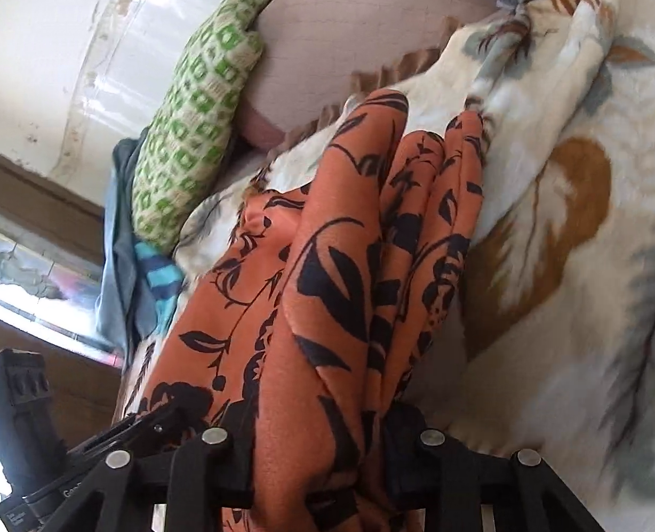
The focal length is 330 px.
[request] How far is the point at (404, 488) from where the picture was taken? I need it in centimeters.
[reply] 6.1
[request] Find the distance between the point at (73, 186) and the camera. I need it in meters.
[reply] 1.089
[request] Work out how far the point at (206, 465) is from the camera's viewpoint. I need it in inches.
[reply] 2.4
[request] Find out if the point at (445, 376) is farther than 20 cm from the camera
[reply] nope
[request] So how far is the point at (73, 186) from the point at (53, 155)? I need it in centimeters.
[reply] 20.7
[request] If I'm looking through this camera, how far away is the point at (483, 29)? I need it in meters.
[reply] 0.203
